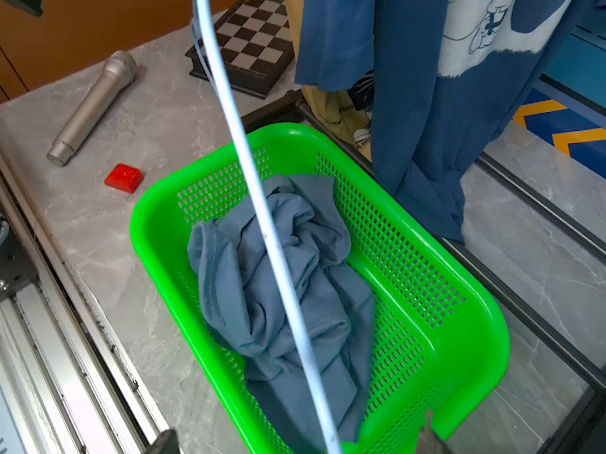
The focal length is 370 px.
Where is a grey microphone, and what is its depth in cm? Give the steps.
Location: (118, 73)
Edge pixels: (48, 159), (131, 56)
Span in the image = sqrt((131 - 48)^2 + (159 - 56)^2) = 132 px
Physical span: about 22.7 cm
Distance = focal length * physical span / span in the image = 370 * 22.7 / 132 = 63.6 cm
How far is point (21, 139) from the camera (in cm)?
60.0
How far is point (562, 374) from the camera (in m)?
0.428
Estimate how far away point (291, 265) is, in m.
0.386
